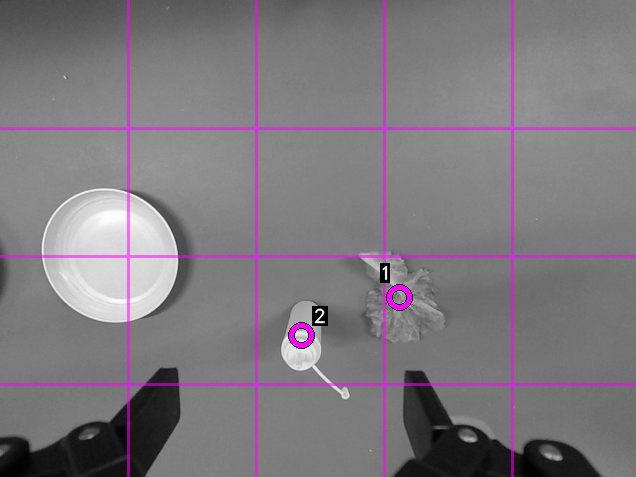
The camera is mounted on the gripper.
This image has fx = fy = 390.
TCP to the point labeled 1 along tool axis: 40cm
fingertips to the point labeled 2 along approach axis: 29cm
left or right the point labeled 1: Right
